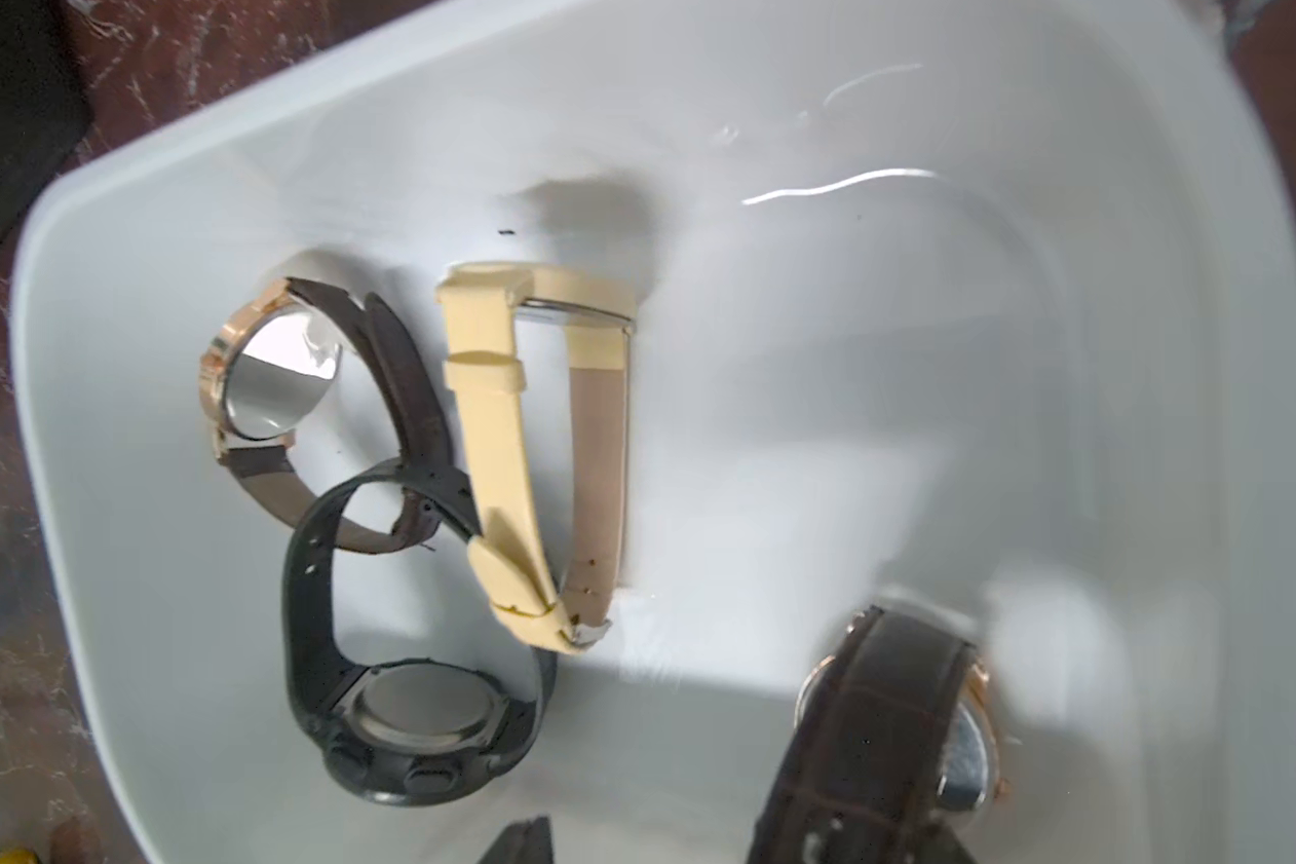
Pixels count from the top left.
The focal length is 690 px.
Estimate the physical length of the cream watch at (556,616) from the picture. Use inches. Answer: 2.8 in
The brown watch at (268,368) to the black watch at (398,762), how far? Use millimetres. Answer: 99 mm
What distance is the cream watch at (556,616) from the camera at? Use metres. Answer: 0.143 m
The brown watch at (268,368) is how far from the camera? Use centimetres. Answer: 17.9 cm
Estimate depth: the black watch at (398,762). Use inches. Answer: 6.2 in
